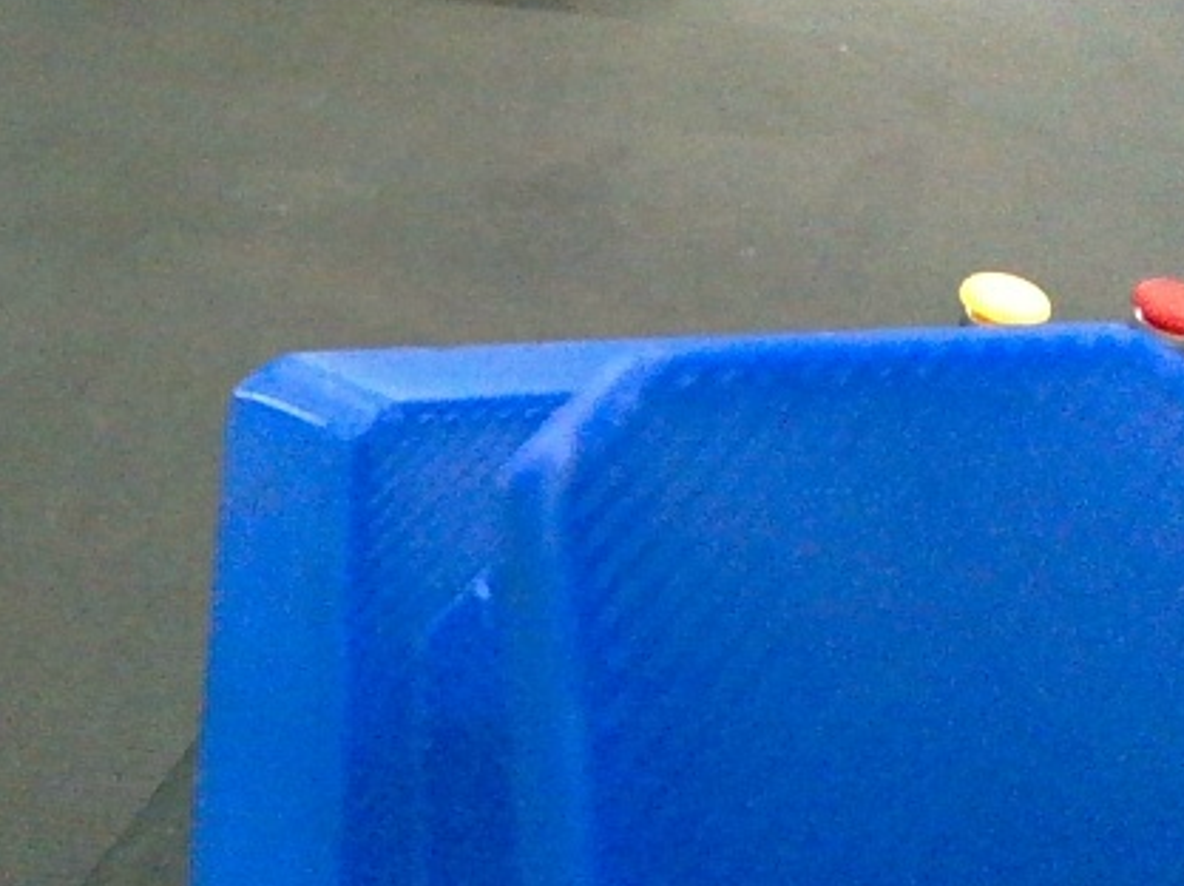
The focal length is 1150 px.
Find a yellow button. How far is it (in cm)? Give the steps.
Position in the image: (995, 299)
Edges: (961, 299), (1049, 299)
Span in pixels = 1049 - 961 = 88 px
True span ≈ 4.1 cm
Distance = focal length · true span / span in pixels = 1150 · 4.1 / 88 = 53.6 cm
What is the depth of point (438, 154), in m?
0.779
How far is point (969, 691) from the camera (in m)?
0.063
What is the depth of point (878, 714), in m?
0.062
